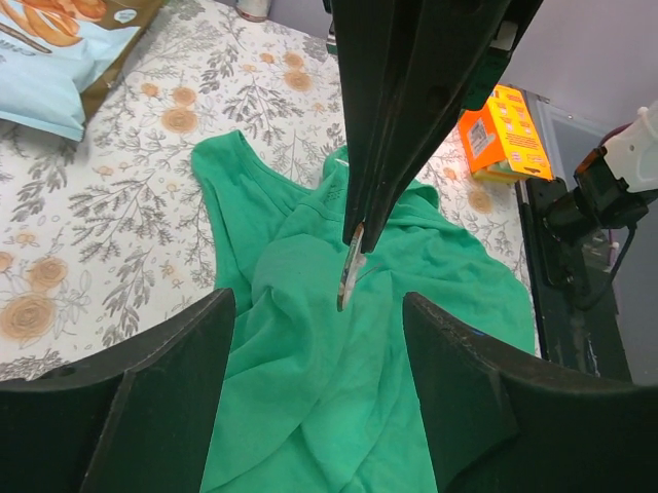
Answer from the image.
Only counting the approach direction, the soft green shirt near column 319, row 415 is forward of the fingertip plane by 3 cm.
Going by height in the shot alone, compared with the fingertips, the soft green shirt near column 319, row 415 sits lower.
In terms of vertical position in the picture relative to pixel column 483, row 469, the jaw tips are further up.
